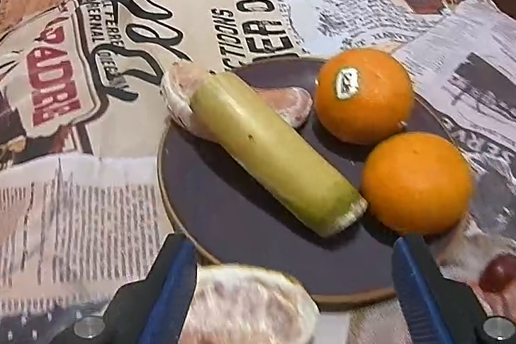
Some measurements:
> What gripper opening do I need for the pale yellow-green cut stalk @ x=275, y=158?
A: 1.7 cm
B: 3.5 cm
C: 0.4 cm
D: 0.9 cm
B
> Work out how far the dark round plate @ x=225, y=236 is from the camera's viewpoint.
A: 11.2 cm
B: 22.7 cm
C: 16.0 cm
B
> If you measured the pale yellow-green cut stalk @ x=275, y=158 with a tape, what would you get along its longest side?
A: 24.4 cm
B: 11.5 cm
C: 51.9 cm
B
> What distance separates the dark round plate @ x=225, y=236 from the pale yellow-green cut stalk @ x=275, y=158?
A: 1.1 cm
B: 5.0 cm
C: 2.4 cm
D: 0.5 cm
B
